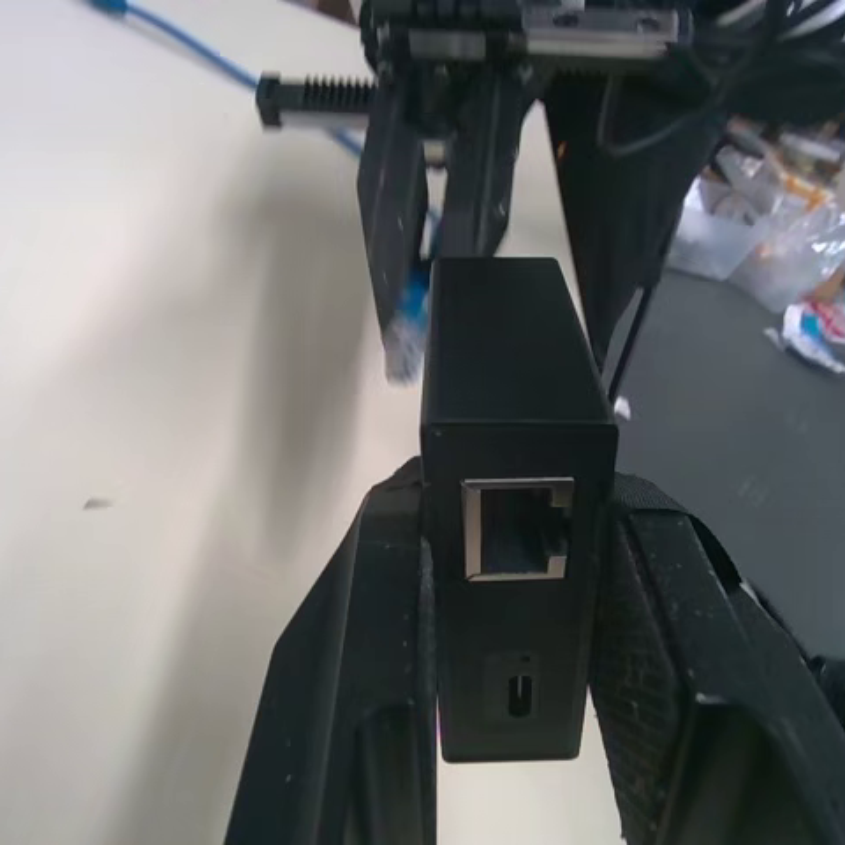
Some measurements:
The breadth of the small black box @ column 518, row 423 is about 2.0 cm.
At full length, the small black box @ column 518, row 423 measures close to 7.3 cm.
